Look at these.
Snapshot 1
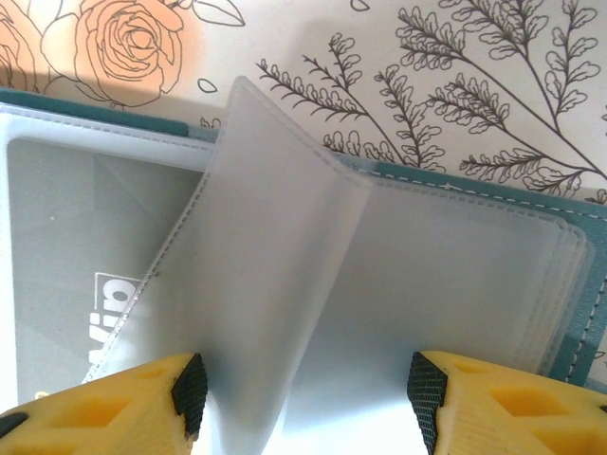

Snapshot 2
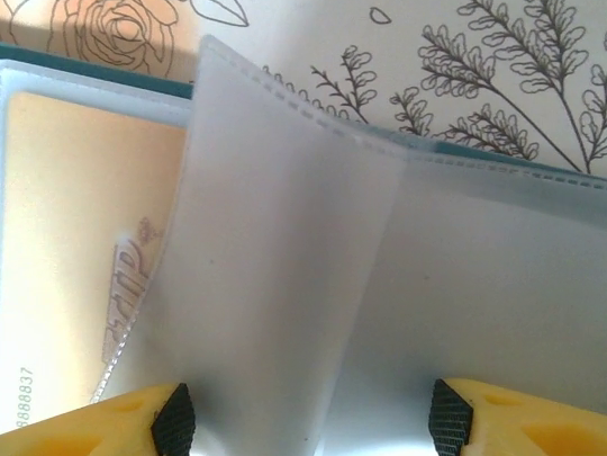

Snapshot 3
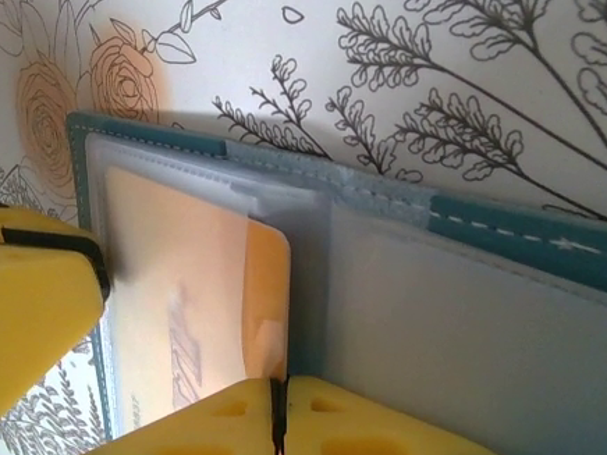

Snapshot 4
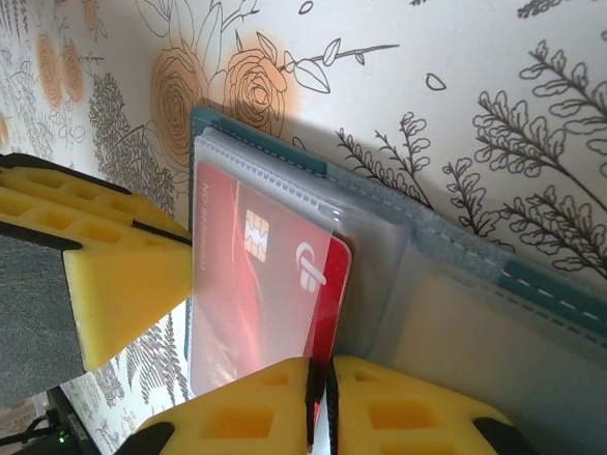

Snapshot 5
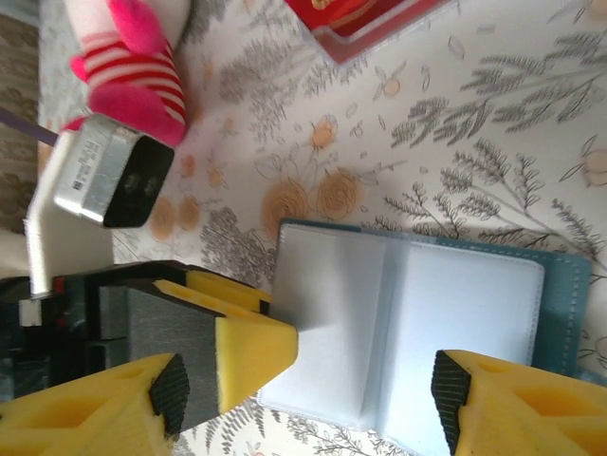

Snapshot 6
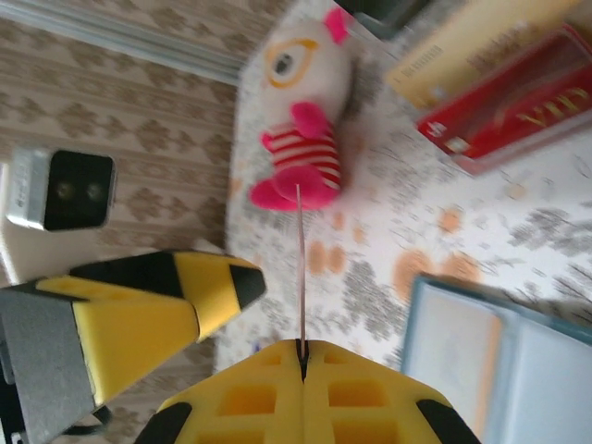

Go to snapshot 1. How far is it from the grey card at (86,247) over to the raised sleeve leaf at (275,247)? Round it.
5 cm or so.
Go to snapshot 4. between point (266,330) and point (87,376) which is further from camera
Point (87,376) lies farther out.
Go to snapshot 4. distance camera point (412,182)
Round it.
8 cm or so.
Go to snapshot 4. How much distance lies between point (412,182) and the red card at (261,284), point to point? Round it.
About 4 cm apart.
